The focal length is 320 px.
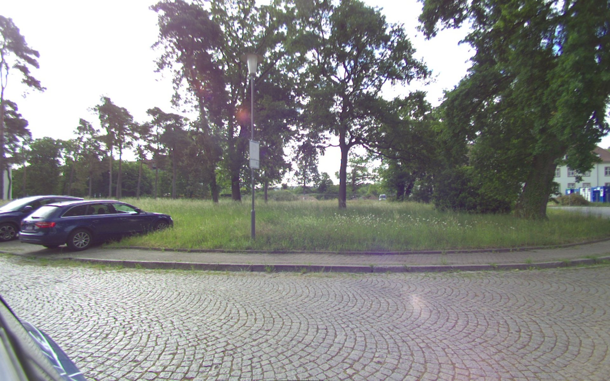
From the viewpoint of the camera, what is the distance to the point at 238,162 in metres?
36.0

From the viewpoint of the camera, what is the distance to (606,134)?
9600mm

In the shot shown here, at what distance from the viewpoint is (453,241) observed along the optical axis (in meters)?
8.71

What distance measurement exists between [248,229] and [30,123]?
68.9m

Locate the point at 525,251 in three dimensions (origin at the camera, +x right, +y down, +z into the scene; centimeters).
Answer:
(596, 161, 839)

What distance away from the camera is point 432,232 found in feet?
29.4

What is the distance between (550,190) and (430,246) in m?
11.0

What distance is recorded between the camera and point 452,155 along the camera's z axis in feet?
54.2

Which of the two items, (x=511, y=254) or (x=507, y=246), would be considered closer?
(x=511, y=254)

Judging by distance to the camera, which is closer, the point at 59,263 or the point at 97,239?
the point at 59,263

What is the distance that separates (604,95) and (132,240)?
14807 mm

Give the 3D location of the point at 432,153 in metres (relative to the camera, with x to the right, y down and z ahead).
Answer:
(10.25, -2.68, 24.54)

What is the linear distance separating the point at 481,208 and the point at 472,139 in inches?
282

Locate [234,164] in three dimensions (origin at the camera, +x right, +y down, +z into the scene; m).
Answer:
(-7.24, -2.70, 35.03)

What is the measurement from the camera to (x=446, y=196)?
78.1 feet

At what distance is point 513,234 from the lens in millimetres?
9316

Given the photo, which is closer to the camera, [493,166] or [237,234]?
[237,234]

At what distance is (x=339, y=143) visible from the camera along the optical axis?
2471 centimetres

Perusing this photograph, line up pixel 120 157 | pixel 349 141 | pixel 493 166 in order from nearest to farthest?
pixel 493 166 → pixel 349 141 → pixel 120 157

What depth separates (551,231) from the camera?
1061 cm

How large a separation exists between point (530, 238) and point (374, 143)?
16901 mm

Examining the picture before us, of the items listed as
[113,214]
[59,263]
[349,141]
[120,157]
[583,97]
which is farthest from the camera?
[120,157]

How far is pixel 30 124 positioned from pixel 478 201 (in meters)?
72.3
